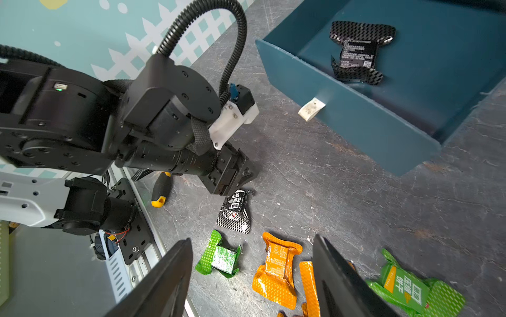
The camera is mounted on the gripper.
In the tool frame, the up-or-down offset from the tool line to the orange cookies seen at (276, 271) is 18.9 cm down.
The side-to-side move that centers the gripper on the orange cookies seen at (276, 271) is 4.1 cm right.
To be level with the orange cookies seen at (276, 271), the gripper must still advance 10.8 cm.
